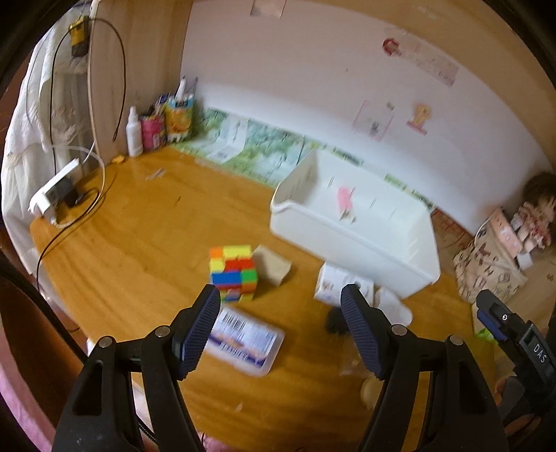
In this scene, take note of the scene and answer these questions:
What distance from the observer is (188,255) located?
30.6cm

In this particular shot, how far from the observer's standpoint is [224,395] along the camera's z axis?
189 mm

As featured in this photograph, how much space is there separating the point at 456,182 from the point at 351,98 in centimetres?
31.1

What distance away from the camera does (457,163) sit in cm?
33.8

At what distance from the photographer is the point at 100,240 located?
0.272 metres

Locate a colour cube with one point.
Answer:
[234, 271]

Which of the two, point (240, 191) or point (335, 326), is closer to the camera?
point (335, 326)

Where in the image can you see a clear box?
[243, 339]

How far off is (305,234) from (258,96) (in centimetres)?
36.3

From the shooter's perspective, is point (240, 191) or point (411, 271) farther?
point (240, 191)

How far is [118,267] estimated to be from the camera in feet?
0.838

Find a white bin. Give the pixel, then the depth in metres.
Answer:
(351, 240), 0.301 metres

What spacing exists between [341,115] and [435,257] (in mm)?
346

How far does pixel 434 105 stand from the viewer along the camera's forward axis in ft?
0.963

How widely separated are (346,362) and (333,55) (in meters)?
0.552

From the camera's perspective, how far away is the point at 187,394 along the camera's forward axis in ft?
0.579

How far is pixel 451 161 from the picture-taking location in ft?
1.132

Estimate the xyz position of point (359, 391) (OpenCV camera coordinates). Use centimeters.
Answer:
(11.0, 21.6, 21.7)

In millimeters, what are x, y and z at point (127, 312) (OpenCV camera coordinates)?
(-203, 107, 219)

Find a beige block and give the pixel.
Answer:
[273,266]

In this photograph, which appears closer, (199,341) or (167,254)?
(199,341)
